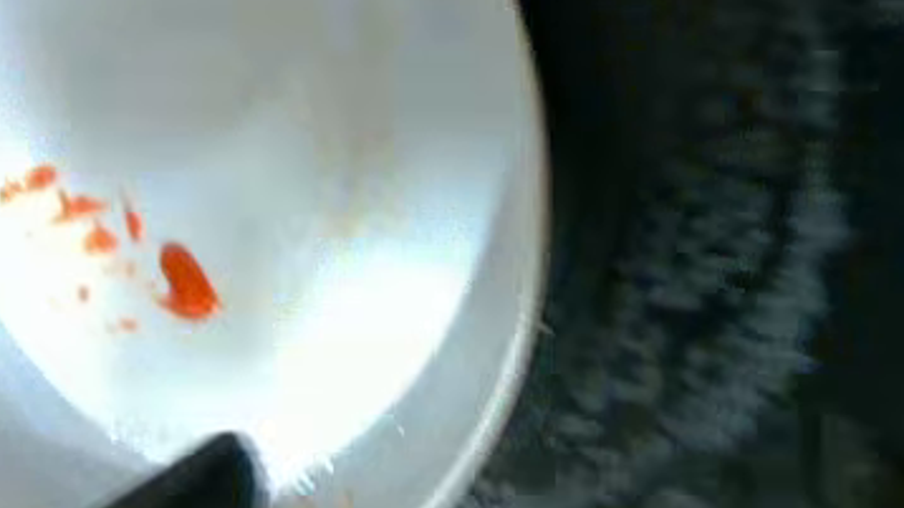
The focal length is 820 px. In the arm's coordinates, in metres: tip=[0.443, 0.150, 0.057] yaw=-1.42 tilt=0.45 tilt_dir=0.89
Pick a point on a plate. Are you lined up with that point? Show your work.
Plate: pixel (180, 107)
Where the gripper would land: (649, 340)
Error right in the picture ~ -0.101 m
Error up in the picture ~ 0.042 m
Picture right, in the arm's axes = (cos(yaw), sin(yaw)) = (cos(-1.42), sin(-1.42)) = (0.150, -0.989)
Picture up, in the arm's axes = (-sin(yaw), cos(yaw)) = (0.989, 0.150)
Move = error right * picture right + error up * picture up = -0.101 * (0.150, -0.989) + 0.042 * (0.989, 0.150) = (0.026, 0.106) m
Target = tip + move = (0.443, 0.150) + (0.026, 0.106) = (0.469, 0.256) m
Length of the move = sqrt(0.026**2 + 0.106**2) = 0.109 m
Lined up (within 0.02 m)? 0.109 >= 0.02, so no
